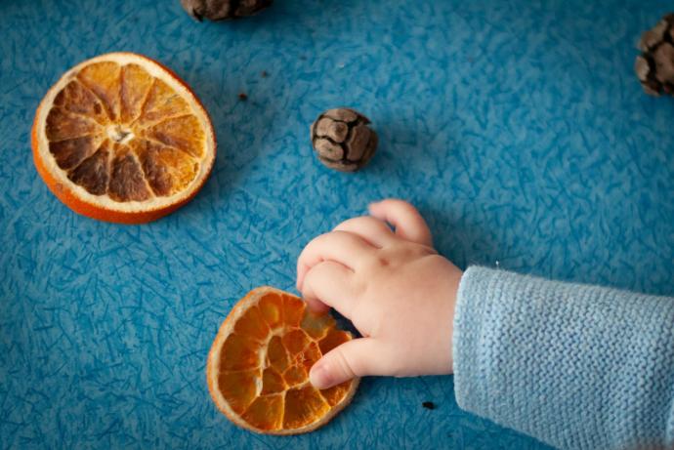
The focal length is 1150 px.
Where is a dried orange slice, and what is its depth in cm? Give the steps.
Pixel: (123, 139)
Opposite edges: (35, 117), (213, 160)
Size in pixels = sqrt((213 - 35)**2 + (160 - 117)**2) = 183 px
Real size ~ 6.3 cm
Distance from the camera = focal length * real size / size in pixels = 1150 * 6.3 / 183 = 39.6 cm
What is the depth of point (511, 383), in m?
0.355
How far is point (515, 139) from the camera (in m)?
0.418
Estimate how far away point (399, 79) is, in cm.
42.4
